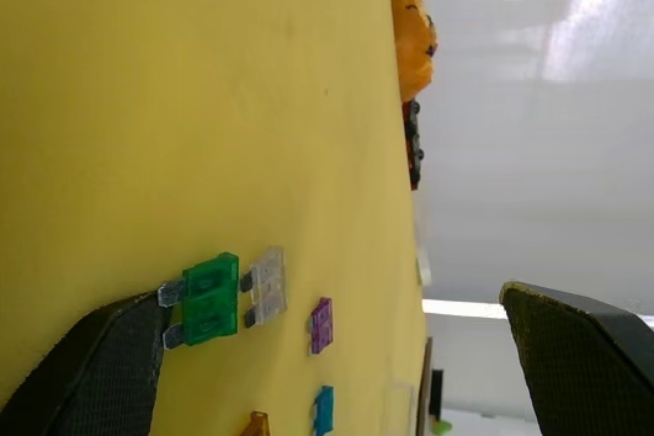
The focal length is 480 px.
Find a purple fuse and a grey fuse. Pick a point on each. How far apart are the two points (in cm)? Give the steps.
Purple fuse: at (319, 327), depth ~ 18.9 cm
Grey fuse: at (265, 283), depth ~ 13.7 cm
Difference in the image plane ~ 2.8 cm
Depth difference = 18.9 - 13.7 = 5.2 cm
Total distance = sqrt(difference in the image plane**2 + depth difference**2) = sqrt(2.8**2 + 5.2**2) = 5.9 cm
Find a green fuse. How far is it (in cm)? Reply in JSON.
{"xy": [212, 298], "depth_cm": 10.2}
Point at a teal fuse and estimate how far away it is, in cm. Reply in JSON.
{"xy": [322, 410], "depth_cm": 20.1}
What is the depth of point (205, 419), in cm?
11.1
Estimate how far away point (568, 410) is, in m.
0.075
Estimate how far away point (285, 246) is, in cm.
15.7
